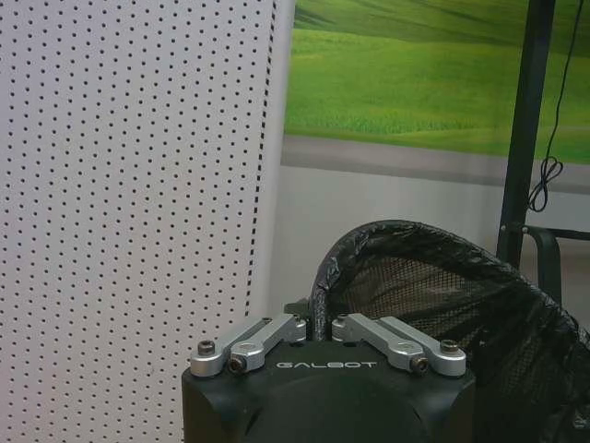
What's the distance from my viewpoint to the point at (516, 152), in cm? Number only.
88.8

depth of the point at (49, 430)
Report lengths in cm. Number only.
46.4

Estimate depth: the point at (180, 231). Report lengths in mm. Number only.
460

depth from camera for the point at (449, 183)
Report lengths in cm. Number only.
101.4

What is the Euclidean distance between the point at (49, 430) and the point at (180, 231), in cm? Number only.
31.1

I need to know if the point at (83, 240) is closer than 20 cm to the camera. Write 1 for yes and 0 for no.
0

